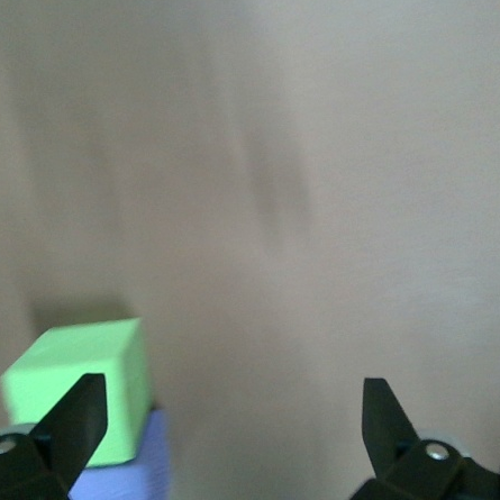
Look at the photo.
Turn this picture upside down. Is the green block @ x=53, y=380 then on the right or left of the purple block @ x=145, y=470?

right

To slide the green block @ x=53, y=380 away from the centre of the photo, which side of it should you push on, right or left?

right

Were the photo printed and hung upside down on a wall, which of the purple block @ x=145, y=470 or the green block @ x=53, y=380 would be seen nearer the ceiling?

the purple block

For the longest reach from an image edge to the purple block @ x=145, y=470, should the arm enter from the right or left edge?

right

